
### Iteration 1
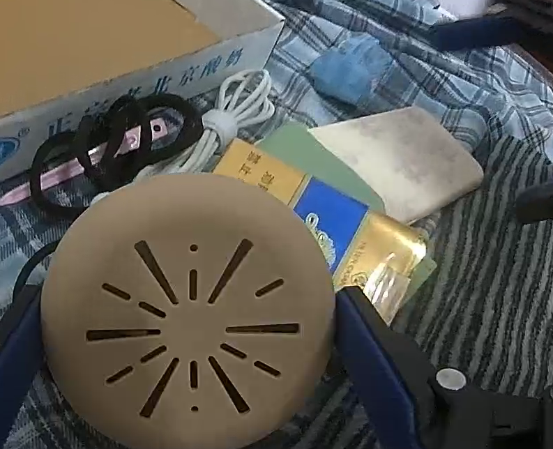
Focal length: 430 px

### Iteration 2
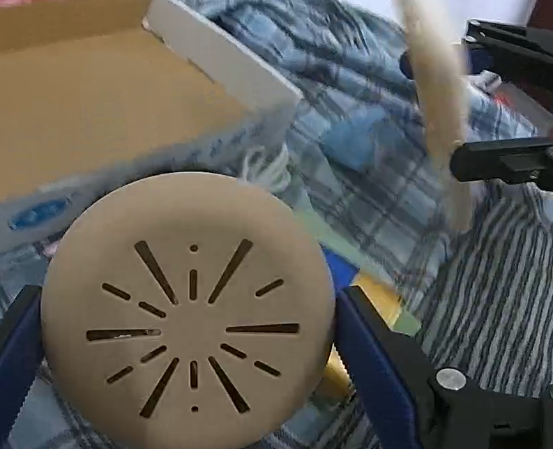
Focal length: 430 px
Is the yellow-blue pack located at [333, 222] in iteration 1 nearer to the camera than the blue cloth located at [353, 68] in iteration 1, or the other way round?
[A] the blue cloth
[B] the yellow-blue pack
[B]
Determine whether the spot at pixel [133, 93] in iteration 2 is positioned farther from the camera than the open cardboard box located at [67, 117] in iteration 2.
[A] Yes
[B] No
[A]
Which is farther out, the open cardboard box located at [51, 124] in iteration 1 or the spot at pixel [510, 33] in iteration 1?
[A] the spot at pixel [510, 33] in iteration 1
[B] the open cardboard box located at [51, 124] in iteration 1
[A]
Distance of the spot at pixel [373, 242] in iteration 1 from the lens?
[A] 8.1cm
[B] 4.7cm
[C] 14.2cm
[C]
